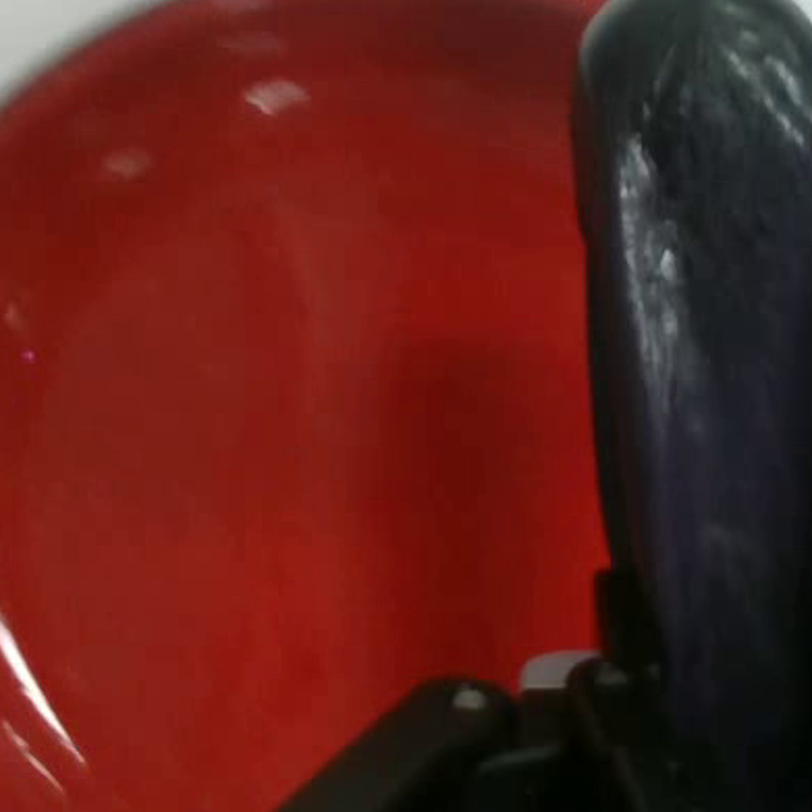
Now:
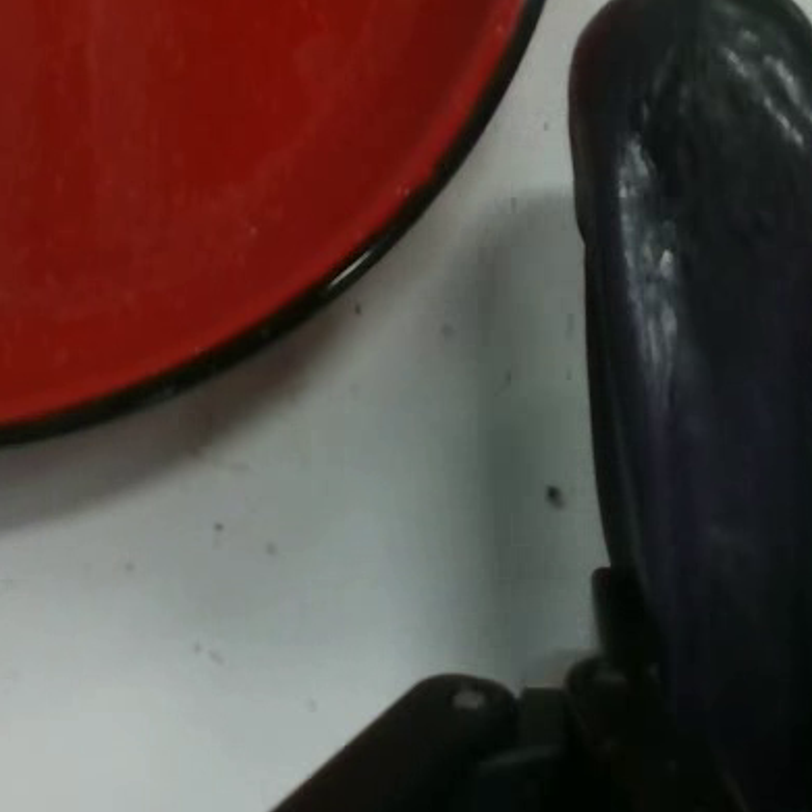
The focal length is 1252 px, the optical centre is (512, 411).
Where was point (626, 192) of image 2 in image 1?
moved
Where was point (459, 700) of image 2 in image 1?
on the gripper
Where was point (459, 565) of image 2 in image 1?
out of view
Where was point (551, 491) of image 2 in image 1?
out of view
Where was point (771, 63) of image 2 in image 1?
moved
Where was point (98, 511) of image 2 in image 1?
out of view
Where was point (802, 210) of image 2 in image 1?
moved
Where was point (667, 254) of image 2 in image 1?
moved
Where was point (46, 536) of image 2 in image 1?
out of view
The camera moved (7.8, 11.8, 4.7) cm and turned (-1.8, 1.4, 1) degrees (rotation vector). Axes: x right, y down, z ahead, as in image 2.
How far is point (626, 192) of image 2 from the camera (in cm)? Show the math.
Same point in image 1: it moved, so can't triangulate
Depth by eye ~ 14.7 cm
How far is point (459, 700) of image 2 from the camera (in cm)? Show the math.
Same point in image 1: it moves with the camera, so can't triangulate
Depth by eye ~ 13.4 cm
